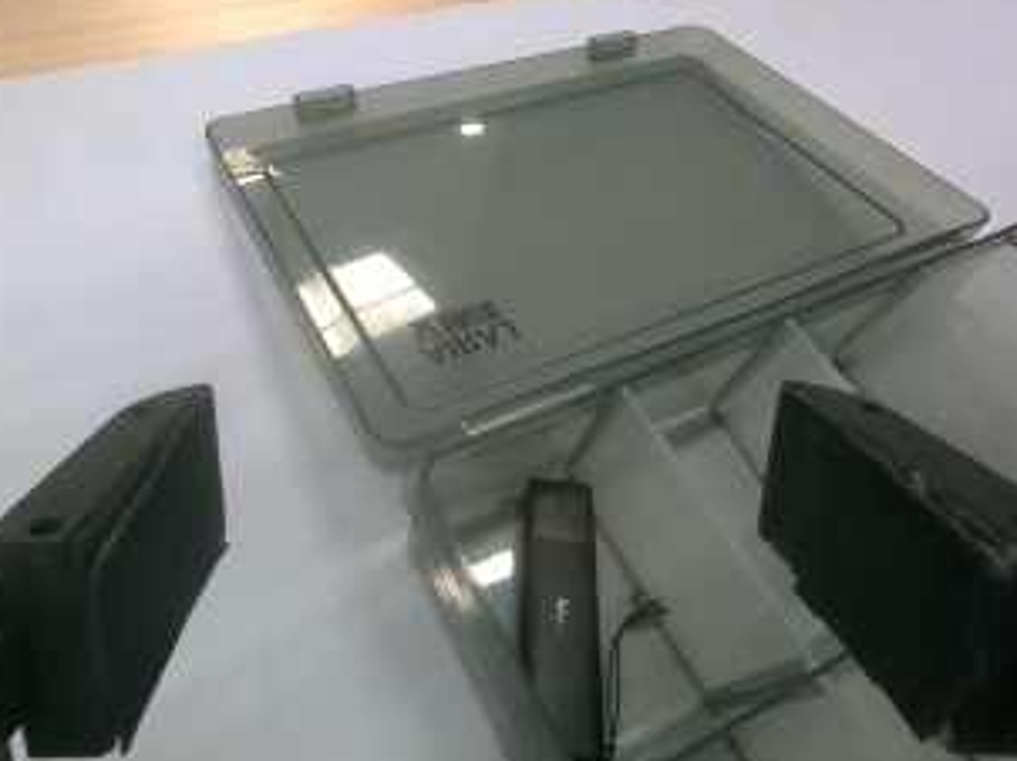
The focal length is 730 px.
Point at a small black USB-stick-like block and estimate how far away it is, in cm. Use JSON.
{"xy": [557, 553], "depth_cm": 16.7}
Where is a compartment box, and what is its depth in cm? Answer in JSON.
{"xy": [591, 237], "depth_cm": 23.5}
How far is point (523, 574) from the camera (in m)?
0.17
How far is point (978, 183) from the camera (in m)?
0.28
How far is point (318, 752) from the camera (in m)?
0.15
